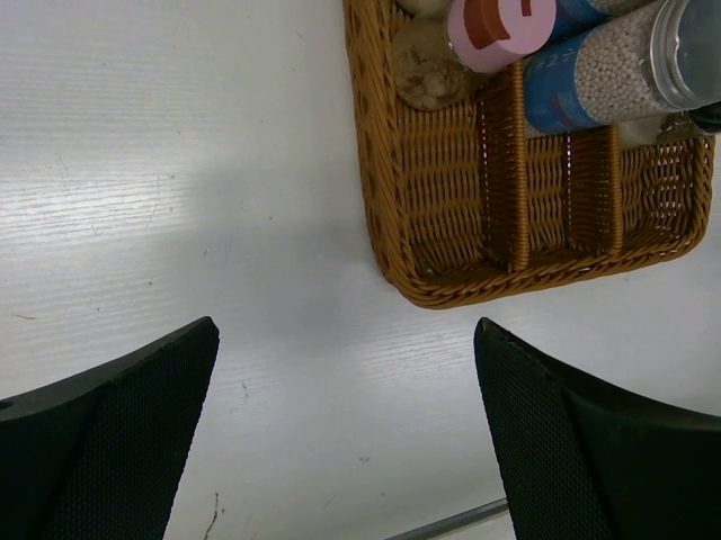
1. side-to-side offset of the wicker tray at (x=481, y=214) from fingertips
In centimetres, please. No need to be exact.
10 cm right
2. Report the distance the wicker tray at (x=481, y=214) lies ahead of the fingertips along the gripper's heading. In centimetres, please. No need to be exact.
18 cm
